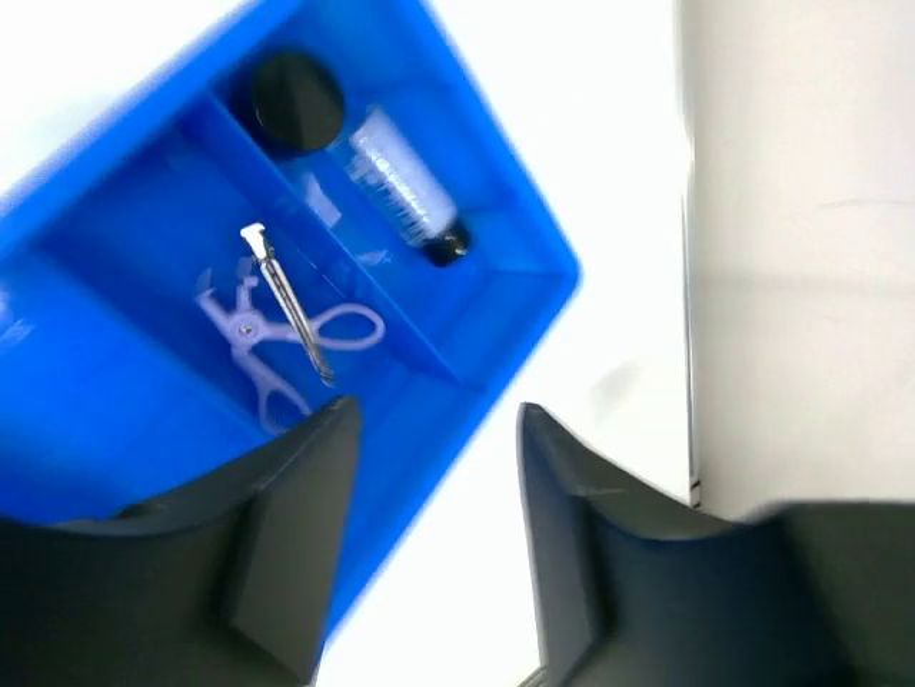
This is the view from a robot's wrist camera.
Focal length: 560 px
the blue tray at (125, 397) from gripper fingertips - 18 centimeters
